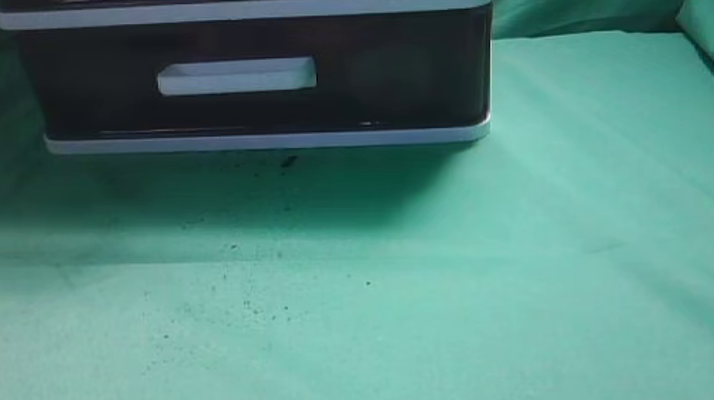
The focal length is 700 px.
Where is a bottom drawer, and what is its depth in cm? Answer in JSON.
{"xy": [252, 79], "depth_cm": 44.8}
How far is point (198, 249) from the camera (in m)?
0.411
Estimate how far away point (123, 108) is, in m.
0.499
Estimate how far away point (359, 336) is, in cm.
33.9
